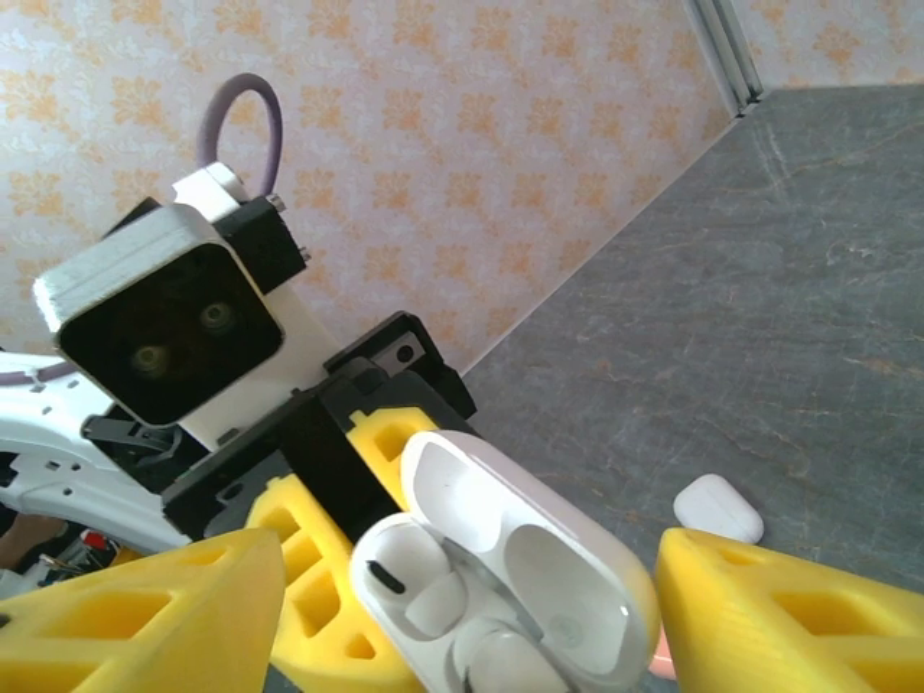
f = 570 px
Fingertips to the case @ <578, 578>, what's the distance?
Roughly 18 millimetres
